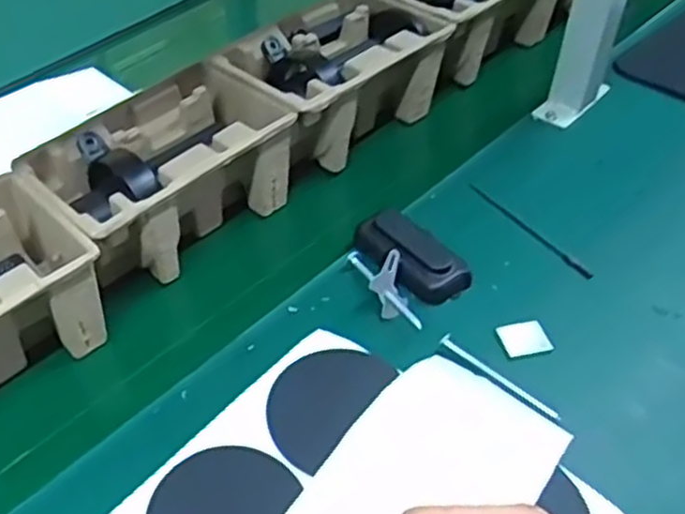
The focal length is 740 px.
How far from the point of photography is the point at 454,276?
0.649m

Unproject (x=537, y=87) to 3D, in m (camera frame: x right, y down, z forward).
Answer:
(0.246, -0.219, 0.996)

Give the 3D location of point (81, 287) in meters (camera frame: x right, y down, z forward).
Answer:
(-0.203, 0.024, 0.554)

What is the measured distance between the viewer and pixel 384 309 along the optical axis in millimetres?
631

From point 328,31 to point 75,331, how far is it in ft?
1.421

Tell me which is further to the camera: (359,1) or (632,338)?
(359,1)

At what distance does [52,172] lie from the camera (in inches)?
25.01

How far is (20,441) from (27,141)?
0.375 metres

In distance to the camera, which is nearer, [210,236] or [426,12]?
[210,236]

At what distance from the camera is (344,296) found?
0.651m

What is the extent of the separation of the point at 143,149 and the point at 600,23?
1.577 feet

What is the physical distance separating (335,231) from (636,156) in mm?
327

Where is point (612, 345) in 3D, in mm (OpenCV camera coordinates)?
(209, 69, 622)

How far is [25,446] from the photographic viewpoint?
56.8 centimetres

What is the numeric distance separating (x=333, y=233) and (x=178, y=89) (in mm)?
226

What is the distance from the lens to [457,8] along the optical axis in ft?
2.683

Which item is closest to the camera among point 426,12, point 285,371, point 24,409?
point 285,371

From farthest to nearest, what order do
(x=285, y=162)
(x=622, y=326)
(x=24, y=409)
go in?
(x=285, y=162), (x=622, y=326), (x=24, y=409)

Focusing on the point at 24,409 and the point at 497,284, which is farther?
the point at 497,284

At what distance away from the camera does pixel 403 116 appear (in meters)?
0.843

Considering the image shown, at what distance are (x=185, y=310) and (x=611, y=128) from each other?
49.7cm

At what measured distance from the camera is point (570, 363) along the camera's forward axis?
613 mm

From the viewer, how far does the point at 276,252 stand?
757 millimetres
